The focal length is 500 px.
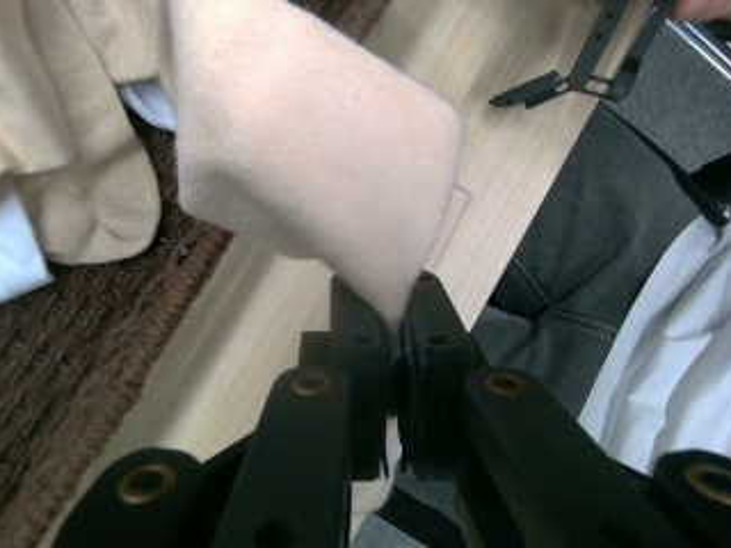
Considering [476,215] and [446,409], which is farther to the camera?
[476,215]

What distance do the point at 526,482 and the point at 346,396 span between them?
2.6 centimetres

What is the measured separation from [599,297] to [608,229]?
0.060 metres

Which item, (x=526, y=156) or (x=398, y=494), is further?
(x=398, y=494)

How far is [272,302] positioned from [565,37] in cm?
25.4

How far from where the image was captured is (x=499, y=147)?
0.314m

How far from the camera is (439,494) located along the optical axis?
17.11 inches

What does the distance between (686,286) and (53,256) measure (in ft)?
1.536

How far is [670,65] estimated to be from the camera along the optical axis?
1284 millimetres

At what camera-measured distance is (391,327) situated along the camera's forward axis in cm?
9.7

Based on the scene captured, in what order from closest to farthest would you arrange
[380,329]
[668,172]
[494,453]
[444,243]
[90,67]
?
[494,453]
[380,329]
[90,67]
[444,243]
[668,172]

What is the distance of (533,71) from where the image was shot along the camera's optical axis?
12.66 inches

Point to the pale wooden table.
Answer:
(489,113)

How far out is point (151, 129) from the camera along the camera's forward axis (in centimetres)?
24.0

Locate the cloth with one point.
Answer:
[307, 138]

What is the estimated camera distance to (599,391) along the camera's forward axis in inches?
16.14

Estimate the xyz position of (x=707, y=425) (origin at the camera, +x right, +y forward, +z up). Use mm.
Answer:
(244, 369, -109)

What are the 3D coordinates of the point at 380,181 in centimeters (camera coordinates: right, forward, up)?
(0.2, 8.7, 1.6)

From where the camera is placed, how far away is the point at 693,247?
0.447m
